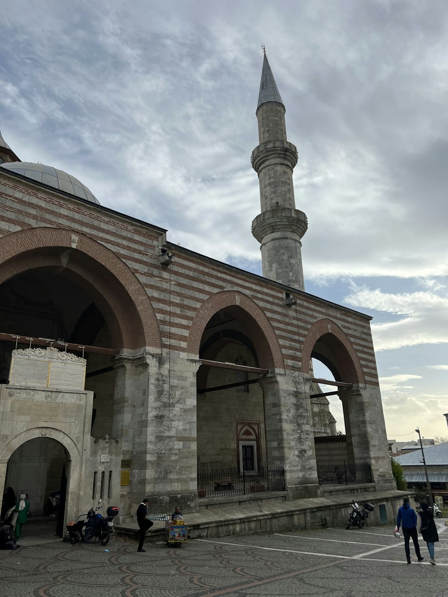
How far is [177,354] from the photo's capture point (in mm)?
12102

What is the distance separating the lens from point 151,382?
442 inches

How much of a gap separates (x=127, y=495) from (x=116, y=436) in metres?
1.42

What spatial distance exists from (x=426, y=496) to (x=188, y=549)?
109ft

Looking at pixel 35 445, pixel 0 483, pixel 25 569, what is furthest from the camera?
pixel 35 445

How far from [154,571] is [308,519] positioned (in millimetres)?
7625

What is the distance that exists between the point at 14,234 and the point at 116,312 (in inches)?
126

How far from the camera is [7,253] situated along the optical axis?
9.88m

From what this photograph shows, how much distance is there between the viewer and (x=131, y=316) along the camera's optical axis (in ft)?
38.9

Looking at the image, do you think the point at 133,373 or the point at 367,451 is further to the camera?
the point at 367,451

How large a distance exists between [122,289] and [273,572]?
7.51 metres

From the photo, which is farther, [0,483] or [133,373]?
[133,373]

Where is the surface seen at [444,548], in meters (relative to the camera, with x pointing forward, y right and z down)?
(9.41, 4.75, 5.41)

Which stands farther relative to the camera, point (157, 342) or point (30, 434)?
point (157, 342)

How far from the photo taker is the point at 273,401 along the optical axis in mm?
14789

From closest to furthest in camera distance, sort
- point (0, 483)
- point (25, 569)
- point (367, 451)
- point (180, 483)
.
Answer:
point (25, 569)
point (0, 483)
point (180, 483)
point (367, 451)

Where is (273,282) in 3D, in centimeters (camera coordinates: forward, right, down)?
(1588, 179, -57)

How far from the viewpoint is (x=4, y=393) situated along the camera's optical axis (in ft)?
29.9

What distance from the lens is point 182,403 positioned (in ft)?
38.5

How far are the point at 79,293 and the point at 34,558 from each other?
885cm

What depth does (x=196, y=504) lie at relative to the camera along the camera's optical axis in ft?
36.6

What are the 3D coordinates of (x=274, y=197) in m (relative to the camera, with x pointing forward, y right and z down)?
(24.36, 2.82, -5.66)

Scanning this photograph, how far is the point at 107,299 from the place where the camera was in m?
11.8
